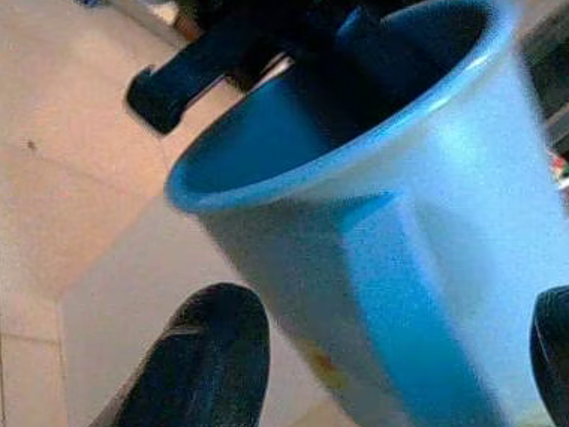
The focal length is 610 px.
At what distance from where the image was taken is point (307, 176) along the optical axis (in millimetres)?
106

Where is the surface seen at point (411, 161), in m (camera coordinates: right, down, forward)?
(0.022, -0.009, 0.106)

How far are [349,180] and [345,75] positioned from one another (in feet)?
0.25

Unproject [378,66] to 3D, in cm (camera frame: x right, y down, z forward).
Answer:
(2.5, -3.9, 16.4)

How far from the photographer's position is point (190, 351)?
0.247ft

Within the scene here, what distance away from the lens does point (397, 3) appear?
0.587 ft

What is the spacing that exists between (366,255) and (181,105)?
0.10m

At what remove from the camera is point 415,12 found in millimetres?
163

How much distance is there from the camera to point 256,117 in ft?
0.63

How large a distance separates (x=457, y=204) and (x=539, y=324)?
0.03m

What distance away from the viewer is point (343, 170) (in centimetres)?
10.4

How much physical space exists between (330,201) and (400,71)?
0.244ft

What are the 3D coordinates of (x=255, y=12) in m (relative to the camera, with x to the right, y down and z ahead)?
(-0.007, -0.053, 0.166)

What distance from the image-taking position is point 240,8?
6.53 inches

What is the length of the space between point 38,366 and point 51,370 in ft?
0.07

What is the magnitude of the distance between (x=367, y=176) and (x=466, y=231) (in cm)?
2.6

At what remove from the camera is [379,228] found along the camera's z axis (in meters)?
0.10

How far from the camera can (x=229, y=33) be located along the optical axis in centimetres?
17.0
